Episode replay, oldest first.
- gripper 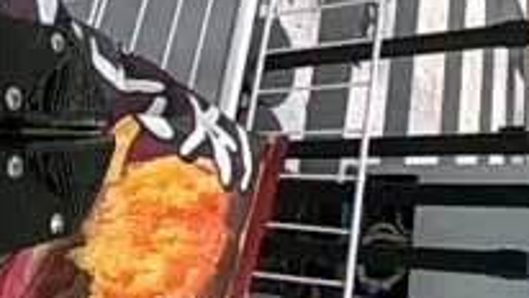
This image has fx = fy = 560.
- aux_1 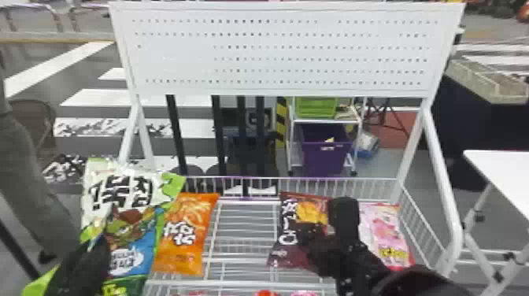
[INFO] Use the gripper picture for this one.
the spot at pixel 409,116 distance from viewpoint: 316cm
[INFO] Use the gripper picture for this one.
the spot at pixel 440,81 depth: 362cm
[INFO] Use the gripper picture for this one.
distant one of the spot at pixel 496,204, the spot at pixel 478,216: the spot at pixel 478,216
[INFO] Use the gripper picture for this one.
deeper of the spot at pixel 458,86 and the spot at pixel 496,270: the spot at pixel 458,86
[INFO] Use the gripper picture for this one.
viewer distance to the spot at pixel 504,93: 519cm
